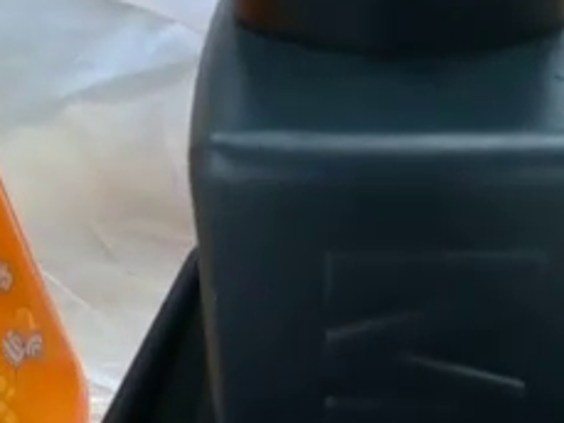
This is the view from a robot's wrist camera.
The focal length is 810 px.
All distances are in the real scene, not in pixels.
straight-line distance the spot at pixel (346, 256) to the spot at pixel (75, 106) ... 19 cm
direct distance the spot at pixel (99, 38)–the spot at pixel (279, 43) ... 17 cm
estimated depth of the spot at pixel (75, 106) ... 23 cm
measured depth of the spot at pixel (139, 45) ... 23 cm
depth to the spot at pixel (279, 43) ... 7 cm
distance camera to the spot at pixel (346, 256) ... 6 cm
